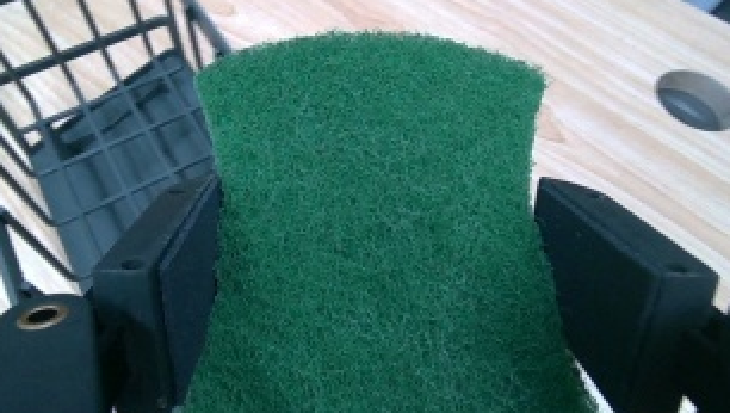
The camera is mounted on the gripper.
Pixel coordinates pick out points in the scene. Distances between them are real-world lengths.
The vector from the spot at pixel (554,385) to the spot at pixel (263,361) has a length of 4.6 centimetres.
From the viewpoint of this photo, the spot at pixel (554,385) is 8.4 centimetres away.
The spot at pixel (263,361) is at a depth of 8.4 centimetres.
